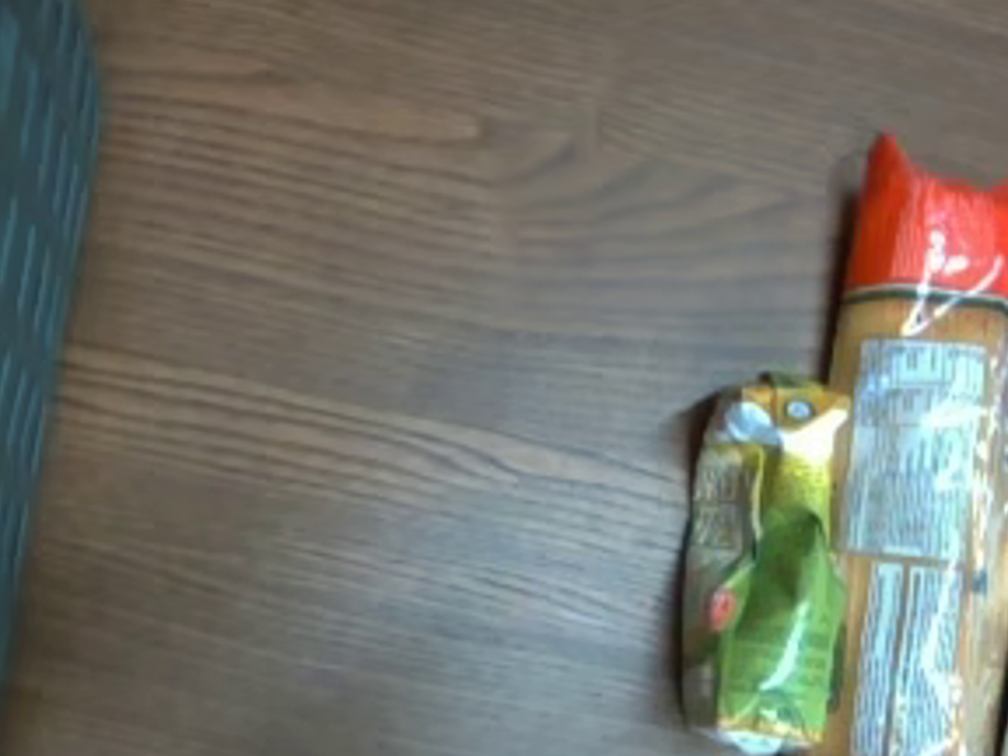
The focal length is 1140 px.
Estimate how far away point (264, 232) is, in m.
0.438
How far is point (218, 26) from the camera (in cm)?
44.4
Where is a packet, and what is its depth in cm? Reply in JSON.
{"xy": [764, 596], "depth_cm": 38.9}
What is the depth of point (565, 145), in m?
0.453
